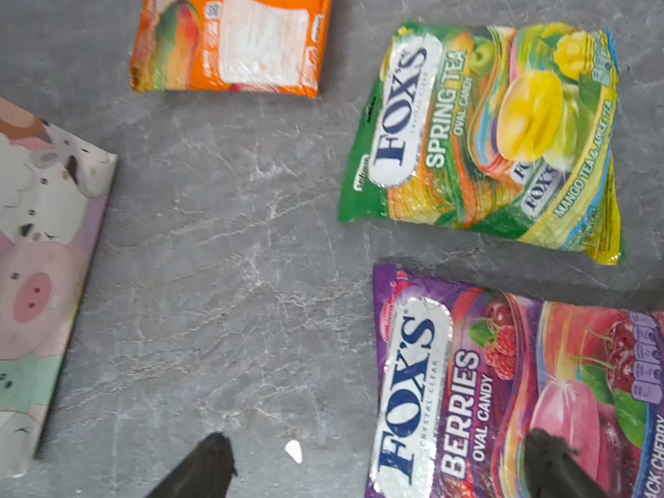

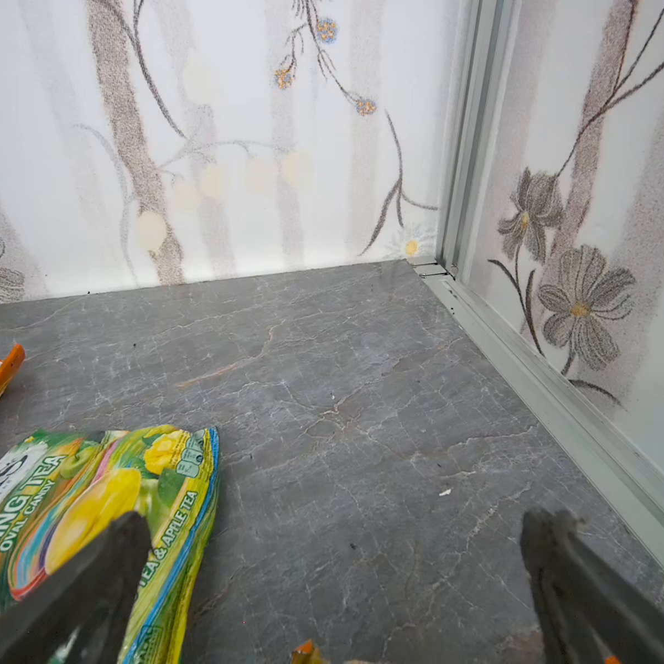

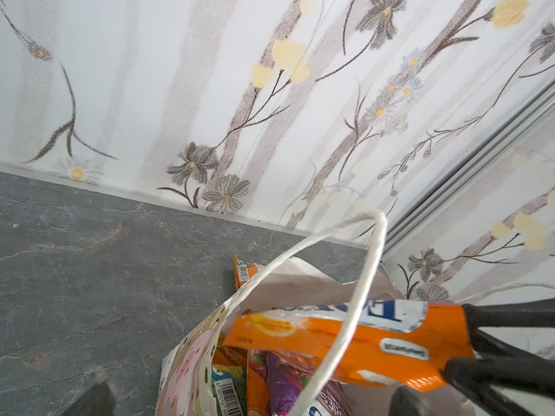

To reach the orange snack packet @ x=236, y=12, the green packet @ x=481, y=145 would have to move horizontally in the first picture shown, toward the left.
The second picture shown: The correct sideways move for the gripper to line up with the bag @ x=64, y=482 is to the left.
